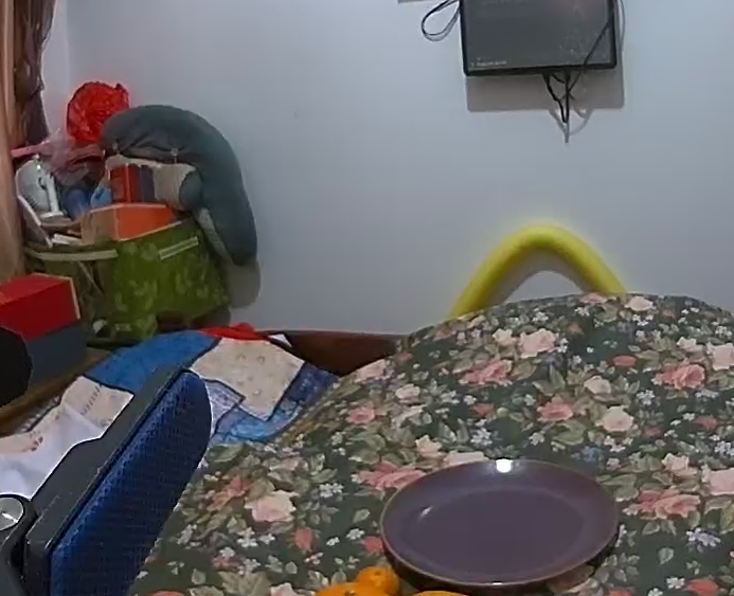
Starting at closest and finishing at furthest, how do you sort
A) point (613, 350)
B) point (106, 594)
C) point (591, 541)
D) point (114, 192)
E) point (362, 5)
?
1. point (106, 594)
2. point (591, 541)
3. point (613, 350)
4. point (362, 5)
5. point (114, 192)

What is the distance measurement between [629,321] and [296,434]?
481 millimetres

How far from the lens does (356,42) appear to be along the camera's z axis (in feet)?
5.693

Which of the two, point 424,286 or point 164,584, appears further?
point 424,286

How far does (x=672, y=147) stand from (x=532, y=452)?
1.164 meters

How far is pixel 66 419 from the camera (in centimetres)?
96.9

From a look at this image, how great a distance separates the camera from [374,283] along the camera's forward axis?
1.938 m

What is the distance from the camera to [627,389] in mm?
742

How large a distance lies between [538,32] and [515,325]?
904mm

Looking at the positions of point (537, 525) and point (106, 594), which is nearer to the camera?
point (106, 594)

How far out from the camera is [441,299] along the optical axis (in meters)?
1.874

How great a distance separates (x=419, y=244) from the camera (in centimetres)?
184.6

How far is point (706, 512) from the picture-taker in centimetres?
48.1

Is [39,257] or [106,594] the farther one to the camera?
[39,257]

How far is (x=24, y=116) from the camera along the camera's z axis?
2.001 meters

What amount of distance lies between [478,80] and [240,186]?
0.774 metres

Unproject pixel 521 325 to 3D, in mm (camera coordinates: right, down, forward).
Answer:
(216, 41, 911)

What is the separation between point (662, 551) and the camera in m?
0.450

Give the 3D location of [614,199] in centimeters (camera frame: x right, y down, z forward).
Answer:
(64.0, -24.8, 160.1)

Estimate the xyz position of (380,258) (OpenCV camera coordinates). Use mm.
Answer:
(40, -113, 1905)

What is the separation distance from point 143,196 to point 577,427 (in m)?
1.544

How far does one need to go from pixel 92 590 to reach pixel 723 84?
170.0cm

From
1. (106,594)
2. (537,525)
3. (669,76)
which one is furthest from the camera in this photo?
(669,76)
